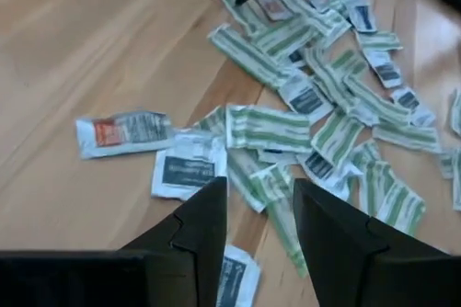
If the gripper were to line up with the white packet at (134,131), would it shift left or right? Left, I think.
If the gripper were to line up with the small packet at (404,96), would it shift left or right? Right, I think.
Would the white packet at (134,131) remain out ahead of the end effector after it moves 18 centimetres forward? no
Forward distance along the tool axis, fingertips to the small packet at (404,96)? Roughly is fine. The small packet at (404,96): 27 centimetres.
